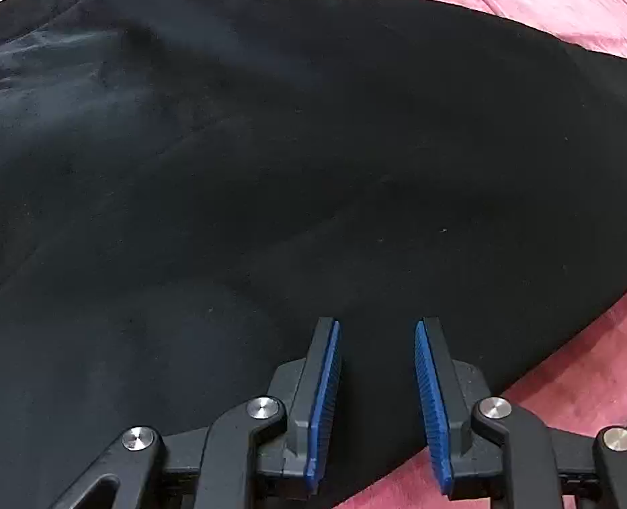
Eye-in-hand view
| deeper object, the spot at (x=136, y=154) vs the spot at (x=340, y=111) | The spot at (x=340, y=111). |
| sensor-to-spot at (x=324, y=366) distance | 9.8 centimeters. |
| the spot at (x=378, y=396) distance to camera | 12.9 centimeters. |
